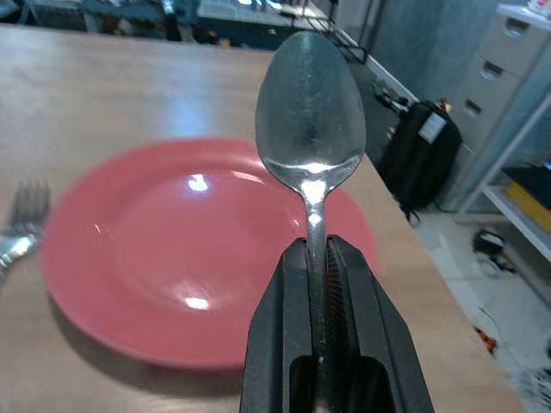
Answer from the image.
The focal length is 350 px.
> Using depth, how far is the silver spoon located at x=311, y=103 from the point at x=241, y=309 (cm)?
I'd say 12.1 centimetres.
> farther from camera: the silver spoon located at x=311, y=103 than the point at x=127, y=283? Reply YES or NO.
NO
> How far does the camera sit from the point at x=11, y=139 (cm)?
Roughly 31.1 centimetres.
> I want to know how far the point at x=516, y=373 is from the camera. (Unit: cm)
Roughly 93.8 centimetres.
> The point at x=293, y=83 is less than 5.4 centimetres from camera, true? Reply YES or NO.
NO
> At what distance from the camera does the point at x=374, y=212 appear (cm)?
Around 28.9 centimetres.
> What's the distance from my viewpoint to the point at x=521, y=145 (cm)?
Somewhere near 122.2 centimetres.
> How far away does the point at x=241, y=309 sit from the point where this was shot (cm)?
That's 19.5 centimetres.
